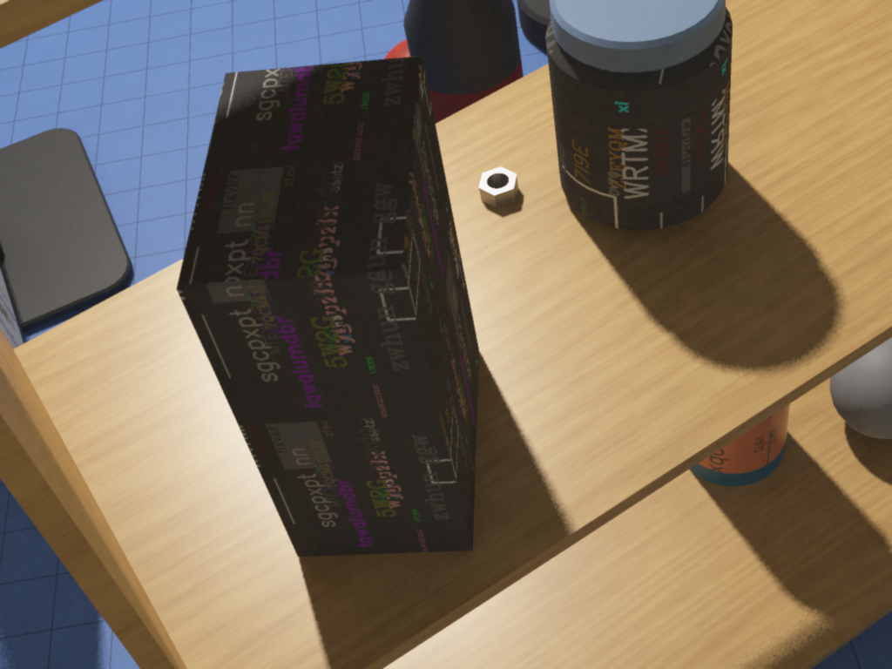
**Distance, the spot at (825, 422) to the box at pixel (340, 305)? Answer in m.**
A string stretched from the spot at (825, 422) to the box at pixel (340, 305) would measure 0.545 meters.

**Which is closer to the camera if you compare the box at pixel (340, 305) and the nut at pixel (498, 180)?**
Between the box at pixel (340, 305) and the nut at pixel (498, 180), the lens is nearest to the box.

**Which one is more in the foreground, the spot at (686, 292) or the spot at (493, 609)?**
Comparing how far the spot at (686, 292) and the spot at (493, 609) are from the camera, the nearer is the spot at (686, 292).

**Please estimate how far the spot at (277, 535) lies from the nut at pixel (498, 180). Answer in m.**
Between the spot at (277, 535) and the nut at pixel (498, 180), the distance is 0.201 meters.

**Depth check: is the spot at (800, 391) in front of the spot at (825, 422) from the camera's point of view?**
yes

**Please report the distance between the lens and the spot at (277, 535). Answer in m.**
The spot at (277, 535) has a depth from the camera of 0.500 meters.

